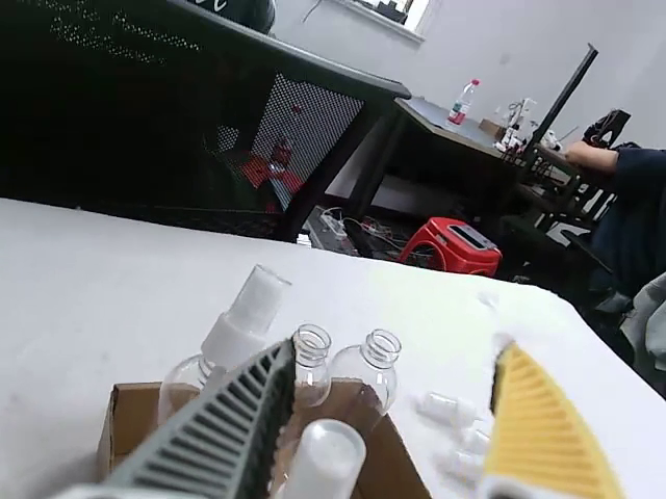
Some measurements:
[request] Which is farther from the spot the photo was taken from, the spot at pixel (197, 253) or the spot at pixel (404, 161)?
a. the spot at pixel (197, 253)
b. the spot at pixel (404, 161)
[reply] b
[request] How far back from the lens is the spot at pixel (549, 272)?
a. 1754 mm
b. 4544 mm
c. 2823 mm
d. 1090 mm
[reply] a
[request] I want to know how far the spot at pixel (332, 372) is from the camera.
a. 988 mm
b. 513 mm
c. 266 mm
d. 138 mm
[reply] c
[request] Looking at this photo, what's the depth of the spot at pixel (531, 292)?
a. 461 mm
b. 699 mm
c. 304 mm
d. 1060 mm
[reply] b
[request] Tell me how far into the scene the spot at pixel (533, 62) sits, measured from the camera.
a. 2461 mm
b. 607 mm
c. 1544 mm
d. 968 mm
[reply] a
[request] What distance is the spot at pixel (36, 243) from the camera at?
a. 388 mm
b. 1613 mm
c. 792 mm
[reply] a
